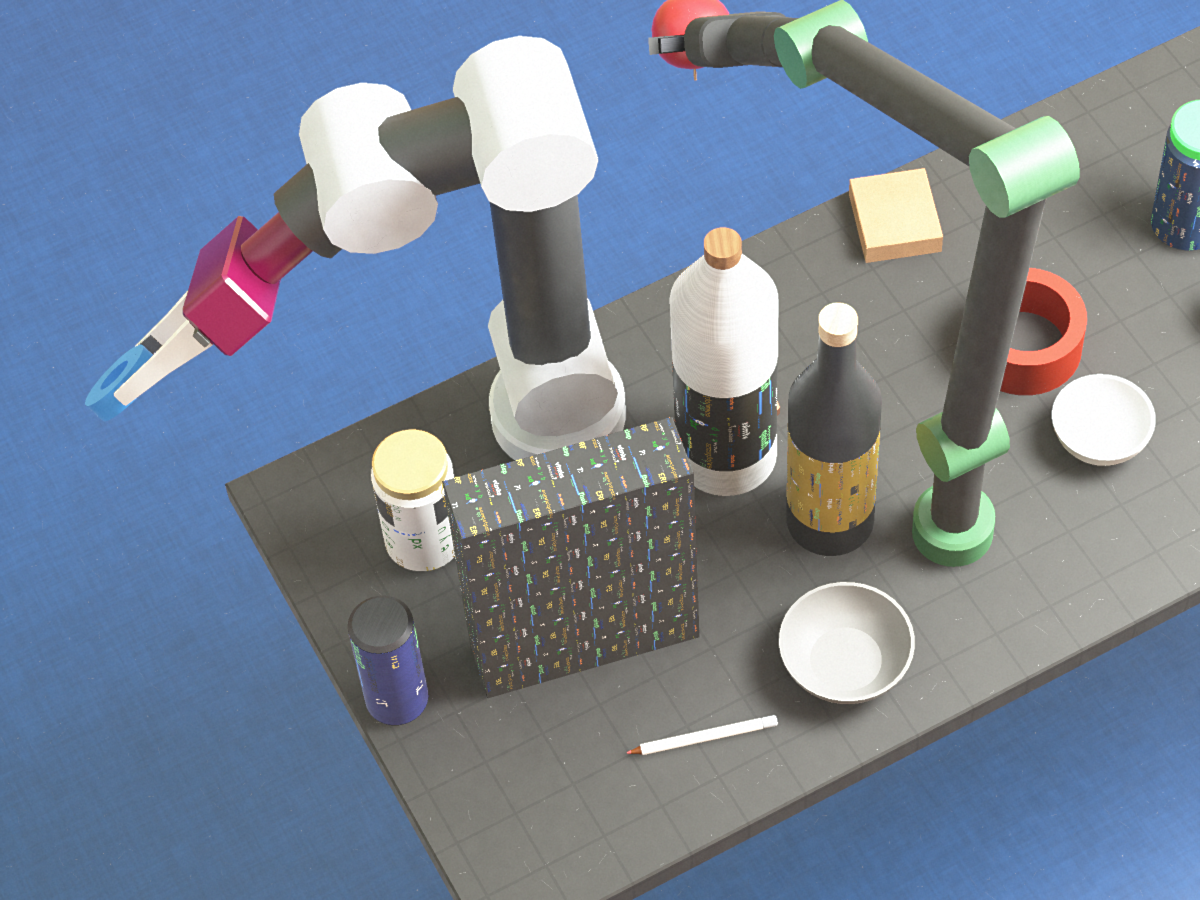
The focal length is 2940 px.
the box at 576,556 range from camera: 8 feet.
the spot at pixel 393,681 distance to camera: 8 feet.
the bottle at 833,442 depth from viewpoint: 8 feet.
